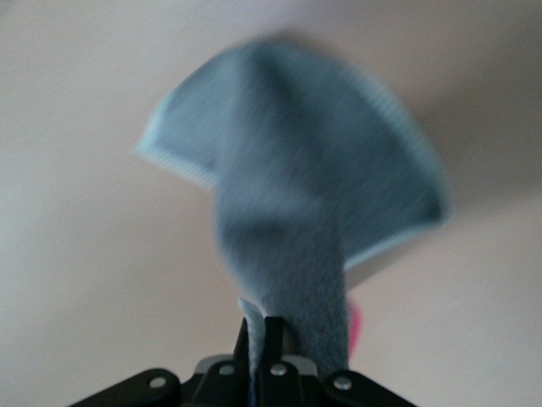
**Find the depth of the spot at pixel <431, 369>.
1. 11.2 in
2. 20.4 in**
1

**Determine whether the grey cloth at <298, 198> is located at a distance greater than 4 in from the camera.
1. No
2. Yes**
2

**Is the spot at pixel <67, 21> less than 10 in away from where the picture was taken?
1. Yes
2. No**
1

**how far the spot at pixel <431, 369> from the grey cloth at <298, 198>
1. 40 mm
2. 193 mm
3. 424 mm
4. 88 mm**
2

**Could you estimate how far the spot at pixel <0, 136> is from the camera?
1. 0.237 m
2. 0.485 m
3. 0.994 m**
1

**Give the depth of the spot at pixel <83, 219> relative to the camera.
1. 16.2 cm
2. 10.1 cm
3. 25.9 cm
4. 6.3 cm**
3

